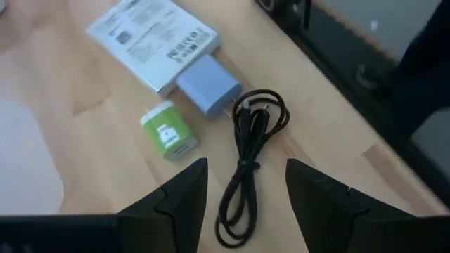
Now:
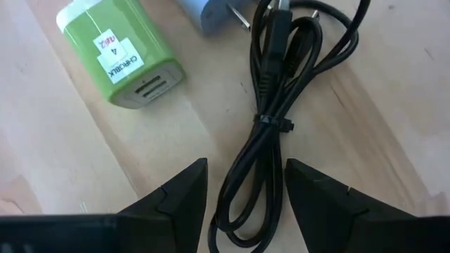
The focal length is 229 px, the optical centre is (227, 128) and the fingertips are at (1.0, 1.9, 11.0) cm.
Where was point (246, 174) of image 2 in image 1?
[234, 191]
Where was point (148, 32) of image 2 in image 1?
[181, 124]
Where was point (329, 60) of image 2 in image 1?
[276, 128]
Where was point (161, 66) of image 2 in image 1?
[187, 139]
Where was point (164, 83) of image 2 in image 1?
[187, 147]
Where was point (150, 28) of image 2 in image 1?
[182, 122]
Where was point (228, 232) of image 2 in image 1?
[227, 227]
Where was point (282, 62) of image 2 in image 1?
[249, 133]
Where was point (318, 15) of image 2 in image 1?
[268, 106]
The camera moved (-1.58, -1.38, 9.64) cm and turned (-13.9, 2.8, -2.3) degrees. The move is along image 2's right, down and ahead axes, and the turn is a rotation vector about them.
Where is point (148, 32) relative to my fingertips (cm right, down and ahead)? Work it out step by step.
Same point in image 1: (181, 124)
Lens distortion: small
Corrected for the turn = (181, 124) rotated by (13.9, -2.8, 2.3) degrees = (169, 64)
Parallax in y = 64 - 32 = 32 px
Pixels from centre = 64 - 128 = -64 px
Depth = (focal length * move down - pixels from centre * move ahead) / parallax = (229 * (-1.38) - (-64) * 9.64) / 32 = (-316.02 - (-616.96)) / 32 = 300.94 / 32 = 9.4 cm
Right of the camera = (x - centre x) * depth / focal length = (148 - 227) * 9.4 / 229 = -3.2 cm
Down from the camera = (y - centre y) * depth / focal length = (32 - 128) * 9.4 / 229 = -3.9 cm
Offset = (right, down, depth) - fingertips = (-3.2, -3.9, 9.4) - (1.0, 1.9, 11.0) = (-4.2, -5.8, -1.6) cm
Between the fingers? no
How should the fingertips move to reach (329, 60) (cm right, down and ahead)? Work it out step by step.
Same point in image 1: (276, 128)
Lens distortion: small
Corrected for the turn = (276, 128) rotated by (13.9, -2.8, 2.3) degrees = (267, 73)
Parallax in x = 267 - 329 = -62 px
Pixels from centre = 267 - 227 = 40 px
Depth = (focal length * move right - pixels from centre * move ahead) / parallax = (229 * (-1.58) - 40 * 9.64) / (-62) = (-361.82 - 385.6) / (-62) = -747.42 / (-62) = 12.1 cm
Right of the camera = (x - centre x) * depth / focal length = (329 - 227) * 12.1 / 229 = 5.4 cm
Down from the camera = (y - centre y) * depth / focal length = (60 - 128) * 12.1 / 229 = -3.6 cm
Offset = (right, down, depth) - fingertips = (5.4, -3.6, 12.1) - (1.0, 1.9, 11.0) = (4.4, -5.5, 1.1) cm
Between the fingers? no
